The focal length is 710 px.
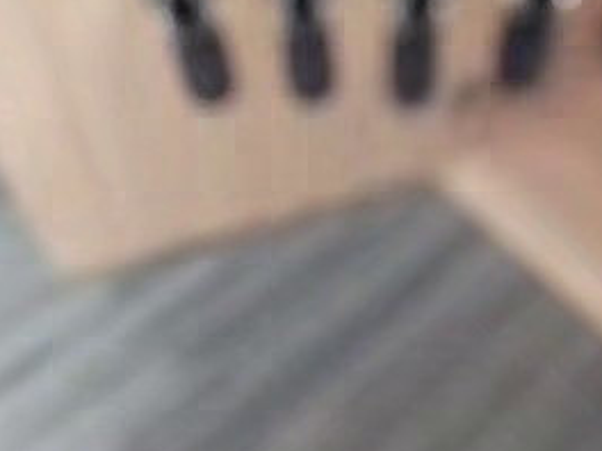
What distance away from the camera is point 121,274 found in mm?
606

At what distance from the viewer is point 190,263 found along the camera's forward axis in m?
0.617

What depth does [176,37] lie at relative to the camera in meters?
0.147

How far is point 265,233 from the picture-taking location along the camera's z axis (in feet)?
2.105

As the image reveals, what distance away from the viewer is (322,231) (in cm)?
64.6
